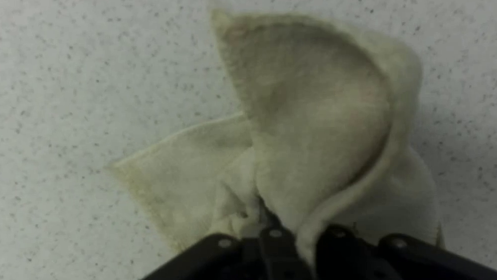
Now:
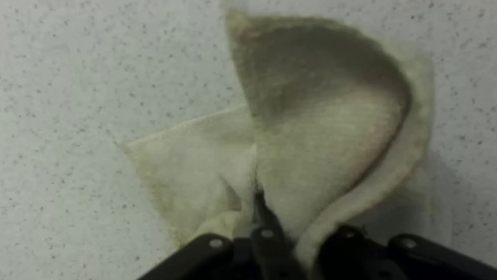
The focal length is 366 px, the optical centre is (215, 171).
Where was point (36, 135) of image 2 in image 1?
[106, 191]
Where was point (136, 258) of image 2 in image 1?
hidden
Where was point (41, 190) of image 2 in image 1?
[127, 244]
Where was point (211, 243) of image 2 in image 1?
on the gripper
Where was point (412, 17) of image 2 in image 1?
out of view
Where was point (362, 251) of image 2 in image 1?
on the gripper
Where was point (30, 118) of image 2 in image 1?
[96, 176]
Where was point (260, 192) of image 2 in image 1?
moved
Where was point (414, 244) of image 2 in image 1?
on the gripper
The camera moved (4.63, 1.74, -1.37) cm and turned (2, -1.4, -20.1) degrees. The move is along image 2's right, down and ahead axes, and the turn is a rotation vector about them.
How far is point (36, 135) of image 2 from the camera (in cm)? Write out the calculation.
Same point in image 1: (106, 191)
Lens distortion: small
Without the rotation = (106, 191) rotated by (-2, 1.4, 20.1) degrees = (113, 166)
Disparity in x = 113 - 36 = 77 px
Pixels from centre = 113 - 215 = -102 px
Depth = (focal length * move right - pixels from centre * move ahead) / disparity = (366 * 4.63 - (-102) * (-1.37)) / 77 = (1694.58 - 139.74) / 77 = 1554.84 / 77 = 20.2 cm
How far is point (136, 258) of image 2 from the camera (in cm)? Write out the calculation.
Same point in image 1: hidden, so can't triangulate
Depth ~ 21.9 cm
